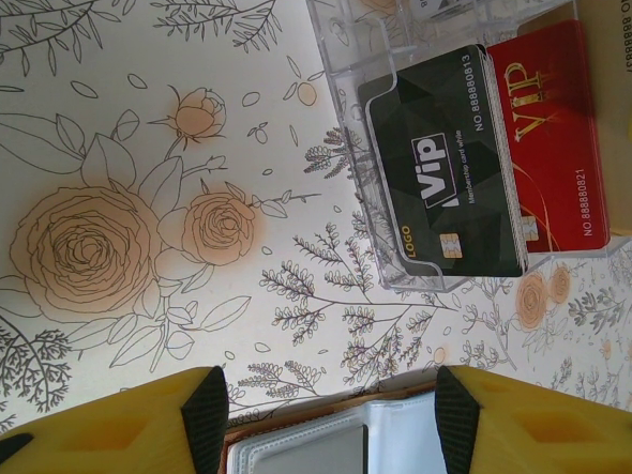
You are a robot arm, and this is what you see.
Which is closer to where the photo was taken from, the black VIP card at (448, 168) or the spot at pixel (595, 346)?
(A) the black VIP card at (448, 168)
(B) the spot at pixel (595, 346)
A
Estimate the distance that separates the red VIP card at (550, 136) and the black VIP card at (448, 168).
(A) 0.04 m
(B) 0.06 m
A
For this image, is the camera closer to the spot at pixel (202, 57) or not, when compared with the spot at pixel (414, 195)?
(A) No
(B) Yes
B
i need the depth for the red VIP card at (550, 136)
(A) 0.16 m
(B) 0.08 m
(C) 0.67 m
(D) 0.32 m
A
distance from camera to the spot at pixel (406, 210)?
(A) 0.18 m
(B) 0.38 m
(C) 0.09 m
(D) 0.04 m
A
